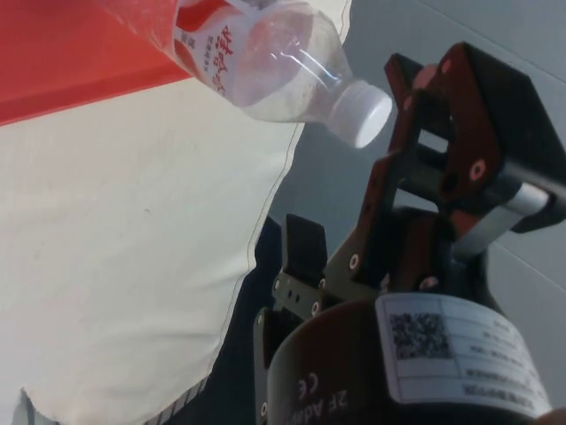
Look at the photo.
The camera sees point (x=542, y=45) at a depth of 115.1 cm.
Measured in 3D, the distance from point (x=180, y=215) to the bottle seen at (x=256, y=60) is 41.2 cm.
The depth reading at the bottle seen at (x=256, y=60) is 28.2 cm.
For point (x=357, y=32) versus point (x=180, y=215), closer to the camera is point (x=180, y=215).
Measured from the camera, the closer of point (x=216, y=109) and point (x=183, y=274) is point (x=216, y=109).
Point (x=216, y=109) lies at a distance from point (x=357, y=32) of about 91.3 cm.
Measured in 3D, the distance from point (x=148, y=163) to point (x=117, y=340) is 30.8 cm.
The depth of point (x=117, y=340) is 74.4 cm.
